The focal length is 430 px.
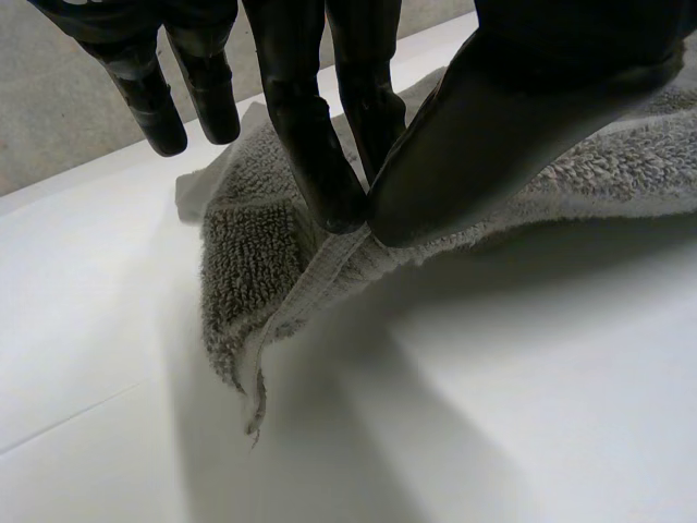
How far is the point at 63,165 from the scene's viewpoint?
0.612 metres

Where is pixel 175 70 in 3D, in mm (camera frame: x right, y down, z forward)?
(-254, -285, 621)

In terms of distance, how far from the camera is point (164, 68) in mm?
615

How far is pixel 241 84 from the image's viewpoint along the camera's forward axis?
67.1 cm

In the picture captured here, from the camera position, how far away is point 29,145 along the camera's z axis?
1.922ft

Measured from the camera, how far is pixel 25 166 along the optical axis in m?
0.594

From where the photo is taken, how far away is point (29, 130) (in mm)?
578

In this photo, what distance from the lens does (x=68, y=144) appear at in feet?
1.986

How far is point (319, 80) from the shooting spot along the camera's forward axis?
66.0 centimetres

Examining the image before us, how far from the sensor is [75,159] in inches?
24.25

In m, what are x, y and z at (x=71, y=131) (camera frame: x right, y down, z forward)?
(-0.394, -0.190, 0.599)

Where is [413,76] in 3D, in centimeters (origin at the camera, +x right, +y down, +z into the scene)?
(8.5, -25.1, 56.7)
